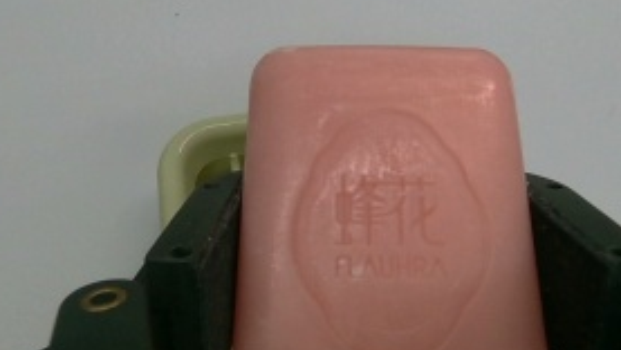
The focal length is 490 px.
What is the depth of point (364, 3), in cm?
24.9
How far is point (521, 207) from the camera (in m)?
0.08
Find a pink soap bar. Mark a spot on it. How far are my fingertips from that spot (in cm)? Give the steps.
Where the fingertips would meet: at (366, 212), depth ≈ 11.4 cm
Pink soap bar: at (388, 346), depth ≈ 7.4 cm
Forward = object depth - fingertip depth = 7.4 - 11.4 = -4.0 cm
Right of the fingertips ≈ 0.0 cm
Down from the fingertips ≈ 1.8 cm
Distance = √(forward² + right² + down²) = √((-4.0)² + 0.0² + 1.8²) = 4.4 cm
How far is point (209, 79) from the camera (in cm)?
21.7
